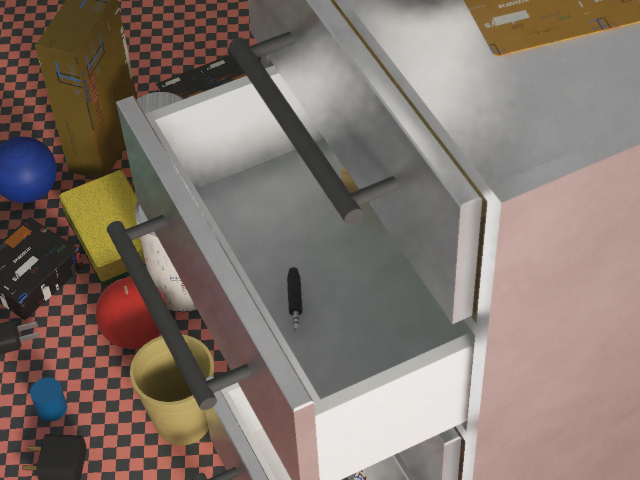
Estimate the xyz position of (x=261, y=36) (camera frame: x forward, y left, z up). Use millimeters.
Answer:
(863, 36, 127)

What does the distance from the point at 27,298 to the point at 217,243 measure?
556mm

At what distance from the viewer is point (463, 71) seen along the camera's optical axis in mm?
698

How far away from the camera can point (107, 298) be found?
1263 mm

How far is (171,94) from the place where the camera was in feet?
4.361

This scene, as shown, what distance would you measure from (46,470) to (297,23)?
563mm

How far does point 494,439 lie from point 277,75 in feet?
0.899

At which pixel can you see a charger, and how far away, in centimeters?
(59, 457), 119.8 centimeters

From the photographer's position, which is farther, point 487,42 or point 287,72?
point 287,72

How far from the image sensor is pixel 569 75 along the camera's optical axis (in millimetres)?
694

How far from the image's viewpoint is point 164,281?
1.281 m

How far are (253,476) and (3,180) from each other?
17.90 inches

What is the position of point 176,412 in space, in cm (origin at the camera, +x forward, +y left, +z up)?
(117.0, 12.1, -14.5)

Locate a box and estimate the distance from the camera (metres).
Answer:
(87, 82), 1.326 metres

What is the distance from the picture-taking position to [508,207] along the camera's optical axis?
2.131 feet

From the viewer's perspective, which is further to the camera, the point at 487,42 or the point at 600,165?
the point at 487,42

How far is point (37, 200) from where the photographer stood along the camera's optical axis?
1.413 metres

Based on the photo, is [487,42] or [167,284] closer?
[487,42]

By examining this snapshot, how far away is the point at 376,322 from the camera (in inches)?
34.49
